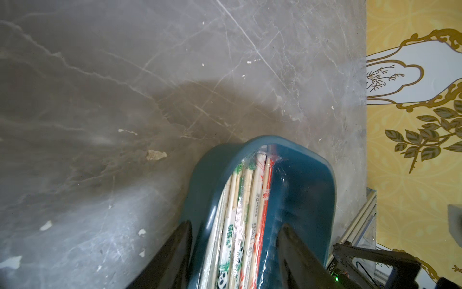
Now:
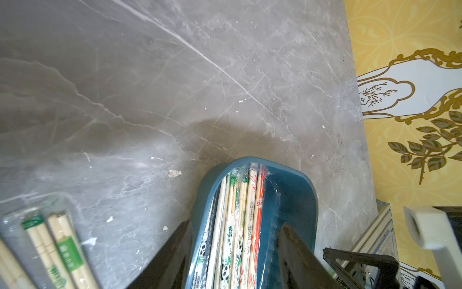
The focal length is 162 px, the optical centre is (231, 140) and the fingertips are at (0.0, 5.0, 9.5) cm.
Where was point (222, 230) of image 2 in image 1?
[220, 229]
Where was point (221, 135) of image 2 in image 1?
[223, 105]
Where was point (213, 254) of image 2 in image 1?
[208, 259]
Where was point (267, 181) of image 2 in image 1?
[275, 168]
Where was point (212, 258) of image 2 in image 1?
[208, 264]
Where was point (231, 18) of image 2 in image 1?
out of view
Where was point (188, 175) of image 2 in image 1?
[176, 158]
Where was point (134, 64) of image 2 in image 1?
out of view
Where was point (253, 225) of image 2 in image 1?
[257, 222]
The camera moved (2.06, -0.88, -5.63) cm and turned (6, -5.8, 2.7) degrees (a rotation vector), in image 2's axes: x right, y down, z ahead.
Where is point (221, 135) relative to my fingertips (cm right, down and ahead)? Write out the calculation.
In image 1: (223, 105)
Lens distortion: small
With the camera's turn undone = (223, 105) rotated by (-6, 5.8, -2.7) degrees = (238, 122)
Shift in x = 238 − 221 = 17 px
Pixels from centre = 238 − 231 = 7 px
Depth = (focal length × move right − pixels from centre × move ahead) ÷ shift = (162 × 2.06 − 7 × (-5.63)) ÷ 17 = (333.72 − (-39.41)) ÷ 17 = 373.13 ÷ 17 = 21.9 cm
Right of the camera = (x − centre x) × depth ÷ focal length = (221 − 231) × 21.9 ÷ 162 = -1.4 cm
Down from the camera = (y − centre y) × depth ÷ focal length = (135 − 140) × 21.9 ÷ 162 = -0.7 cm
Offset = (right, down, depth) − fingertips = (-1.4, -0.7, 21.9) − (0.0, 5.0, 9.5) = (-1.4, -5.7, 12.4) cm
Between the fingers? no
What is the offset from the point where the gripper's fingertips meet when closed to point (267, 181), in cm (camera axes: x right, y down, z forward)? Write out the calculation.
In image 1: (275, 168)
Lens distortion: small
With the camera's turn undone = (275, 168) rotated by (-6, 5.8, -2.7) degrees = (296, 185)
Shift in x = 296 − 267 = 29 px
Pixels from centre = 296 − 231 = 65 px
Depth = (focal length × move right − pixels from centre × move ahead) ÷ shift = (162 × 2.06 − 65 × (-5.63)) ÷ 29 = (333.72 − (-365.95)) ÷ 29 = 699.67 ÷ 29 = 24.1 cm
Right of the camera ≈ 5.4 cm
Down from the camera ≈ 5.7 cm
Offset = (right, down, depth) − fingertips = (5.4, 5.7, 24.1) − (0.0, 5.0, 9.5) = (5.4, 0.7, 14.6) cm
Between the fingers? no
